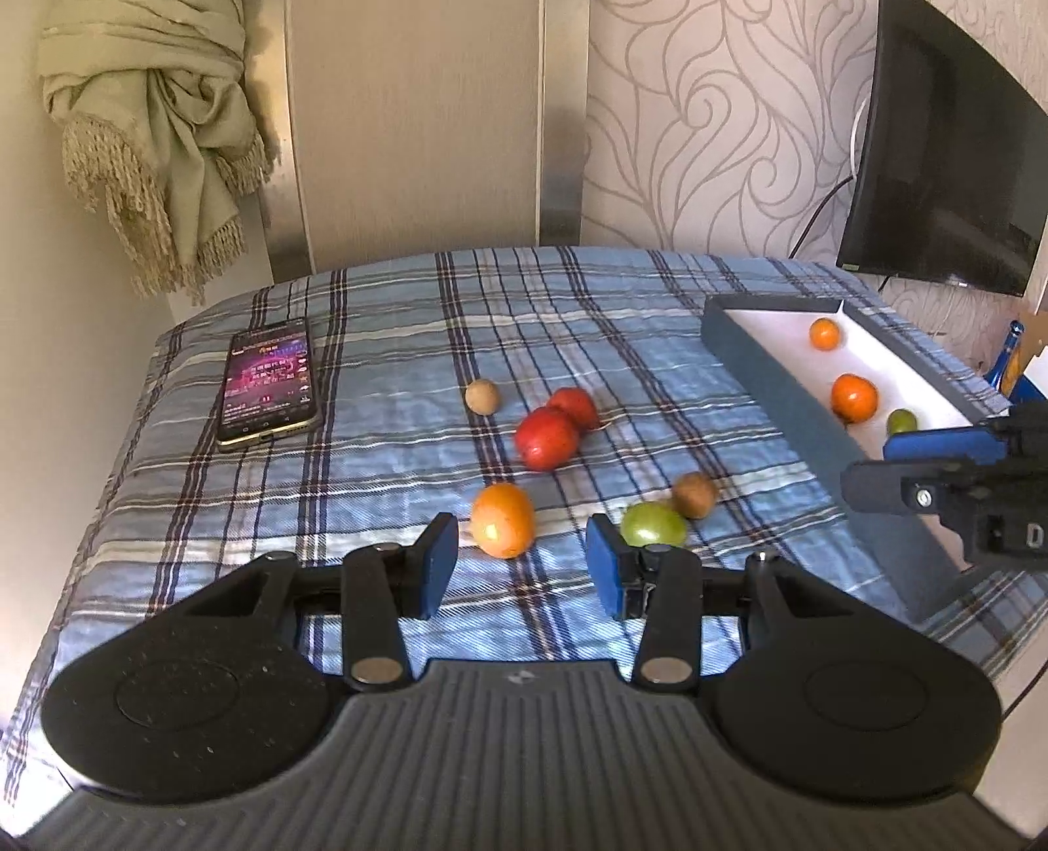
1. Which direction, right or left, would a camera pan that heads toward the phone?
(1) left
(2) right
1
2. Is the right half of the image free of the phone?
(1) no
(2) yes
2
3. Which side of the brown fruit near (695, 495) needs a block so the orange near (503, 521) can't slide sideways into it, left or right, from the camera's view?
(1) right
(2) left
2
